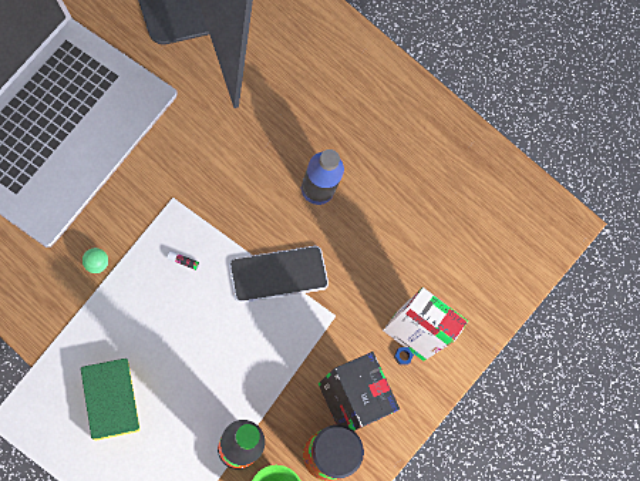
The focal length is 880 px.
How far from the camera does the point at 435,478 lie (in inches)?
84.53

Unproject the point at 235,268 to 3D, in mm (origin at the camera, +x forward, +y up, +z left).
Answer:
(1391, -44, 135)

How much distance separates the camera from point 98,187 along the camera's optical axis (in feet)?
4.58

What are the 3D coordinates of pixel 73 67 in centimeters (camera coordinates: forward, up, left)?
(144.9, 28.9, 41.2)

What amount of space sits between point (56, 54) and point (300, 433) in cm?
74.1

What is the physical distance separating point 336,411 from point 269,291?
21.8 cm

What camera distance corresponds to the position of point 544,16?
8.497 feet

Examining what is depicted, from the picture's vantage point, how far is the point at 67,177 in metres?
1.39

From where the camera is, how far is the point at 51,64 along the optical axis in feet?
4.74

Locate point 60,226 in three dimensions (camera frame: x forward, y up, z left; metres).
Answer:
(1.367, 0.021, 0.409)

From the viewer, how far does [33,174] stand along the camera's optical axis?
4.544ft

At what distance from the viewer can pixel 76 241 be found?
4.516ft

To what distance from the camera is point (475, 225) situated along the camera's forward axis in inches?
58.45

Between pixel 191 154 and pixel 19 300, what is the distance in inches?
14.28

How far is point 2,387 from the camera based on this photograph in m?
2.06

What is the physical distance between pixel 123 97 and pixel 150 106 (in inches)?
1.85
